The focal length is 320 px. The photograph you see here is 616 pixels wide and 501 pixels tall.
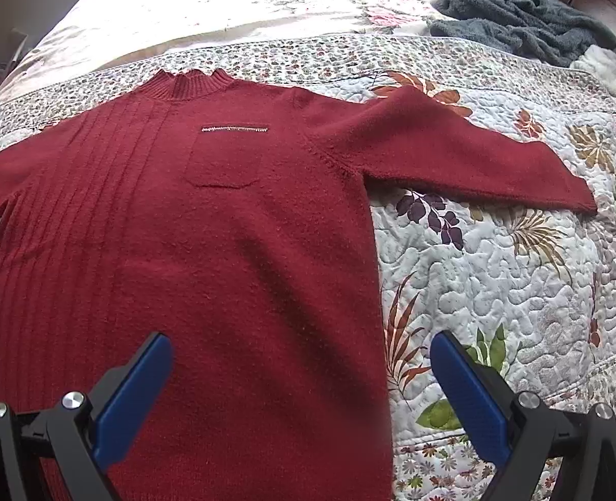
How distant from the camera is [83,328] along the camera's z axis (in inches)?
9.15

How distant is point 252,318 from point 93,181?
25.7 centimetres

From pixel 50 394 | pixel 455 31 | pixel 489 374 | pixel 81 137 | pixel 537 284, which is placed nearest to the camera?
pixel 489 374

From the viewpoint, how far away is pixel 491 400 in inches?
2.86

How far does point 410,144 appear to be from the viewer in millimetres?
334

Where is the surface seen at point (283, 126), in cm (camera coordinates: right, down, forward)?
(-2.9, -15.1, 36.3)

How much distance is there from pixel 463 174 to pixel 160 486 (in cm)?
42.9

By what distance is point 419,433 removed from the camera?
22.6cm

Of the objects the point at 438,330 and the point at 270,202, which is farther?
the point at 270,202

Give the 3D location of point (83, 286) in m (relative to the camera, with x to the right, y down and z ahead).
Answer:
(-0.219, 0.035, 0.250)

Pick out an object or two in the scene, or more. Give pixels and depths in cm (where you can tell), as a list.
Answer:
- grey blanket (521, 15)
- chest pocket (224, 164): 32.5 cm

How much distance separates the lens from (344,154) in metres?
0.328

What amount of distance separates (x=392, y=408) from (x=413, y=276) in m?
0.119

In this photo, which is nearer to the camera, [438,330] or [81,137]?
[438,330]

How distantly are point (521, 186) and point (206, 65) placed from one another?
20.22 inches

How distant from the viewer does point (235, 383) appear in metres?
0.230

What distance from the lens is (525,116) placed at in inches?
15.75

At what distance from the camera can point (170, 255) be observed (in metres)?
0.279
